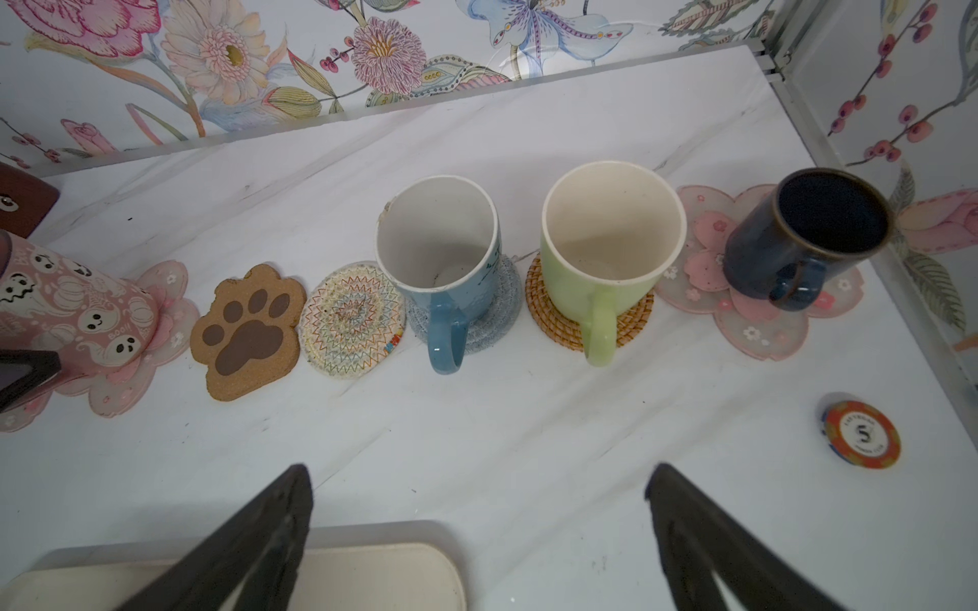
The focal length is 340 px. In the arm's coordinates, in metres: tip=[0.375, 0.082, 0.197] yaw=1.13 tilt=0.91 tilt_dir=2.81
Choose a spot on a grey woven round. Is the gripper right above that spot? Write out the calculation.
Grey woven round: at (499, 317)
Where the gripper would land: (509, 468)
Gap right in the image: about -0.002 m
Gap up in the image: about 0.112 m
Image right, in the arm's axes = (cos(yaw), sin(yaw)) = (cos(1.13), sin(1.13)) = (0.427, 0.904)
Image up, in the arm's axes = (-sin(yaw), cos(yaw)) = (-0.904, 0.427)
Move = gap right * image right + gap up * image up = -0.002 * (0.427, 0.904) + 0.112 * (-0.904, 0.427) = (-0.102, 0.046) m
New position = tip + move = (0.375, 0.082) + (-0.102, 0.046) = (0.273, 0.128) m
Length of the move = sqrt((-0.102)^2 + 0.046^2) = 0.112 m
Lined up (within 0.02 m)? 0.112 >= 0.02, so no
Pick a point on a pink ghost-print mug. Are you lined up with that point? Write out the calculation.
Pink ghost-print mug: at (79, 309)
Where the gripper would land: (509, 468)
Gap right in the image: about -0.351 m
Gap up in the image: about 0.116 m
Image right, in the arm's axes = (cos(yaw), sin(yaw)) = (cos(1.13), sin(1.13)) = (0.427, 0.904)
Image up, in the arm's axes = (-sin(yaw), cos(yaw)) = (-0.904, 0.427)
Move = gap right * image right + gap up * image up = -0.351 * (0.427, 0.904) + 0.116 * (-0.904, 0.427) = (-0.255, -0.268) m
New position = tip + move = (0.375, 0.082) + (-0.255, -0.268) = (0.120, -0.186) m
Length of the move = sqrt((-0.255)^2 + (-0.268)^2) = 0.370 m
Lined up (within 0.02 m)? 0.370 >= 0.02, so no
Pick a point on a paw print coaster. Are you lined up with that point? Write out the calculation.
Paw print coaster: at (248, 330)
Where the gripper would land: (509, 468)
Gap right in the image: about -0.246 m
Gap up in the image: about 0.115 m
Image right, in the arm's axes = (cos(yaw), sin(yaw)) = (cos(1.13), sin(1.13)) = (0.427, 0.904)
Image up, in the arm's axes = (-sin(yaw), cos(yaw)) = (-0.904, 0.427)
Move = gap right * image right + gap up * image up = -0.246 * (0.427, 0.904) + 0.115 * (-0.904, 0.427) = (-0.209, -0.173) m
New position = tip + move = (0.375, 0.082) + (-0.209, -0.173) = (0.166, -0.091) m
Length of the move = sqrt((-0.209)^2 + (-0.173)^2) = 0.271 m
Lined up (within 0.02 m)? 0.271 >= 0.02, so no
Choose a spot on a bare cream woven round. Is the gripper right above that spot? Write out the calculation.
Bare cream woven round: at (352, 320)
Where the gripper would land: (509, 468)
Gap right in the image: about -0.140 m
Gap up in the image: about 0.118 m
Image right, in the arm's axes = (cos(yaw), sin(yaw)) = (cos(1.13), sin(1.13)) = (0.427, 0.904)
Image up, in the arm's axes = (-sin(yaw), cos(yaw)) = (-0.904, 0.427)
Move = gap right * image right + gap up * image up = -0.140 * (0.427, 0.904) + 0.118 * (-0.904, 0.427) = (-0.166, -0.076) m
New position = tip + move = (0.375, 0.082) + (-0.166, -0.076) = (0.209, 0.006) m
Length of the move = sqrt((-0.166)^2 + (-0.076)^2) = 0.183 m
Lined up (within 0.02 m)? 0.183 >= 0.02, so no
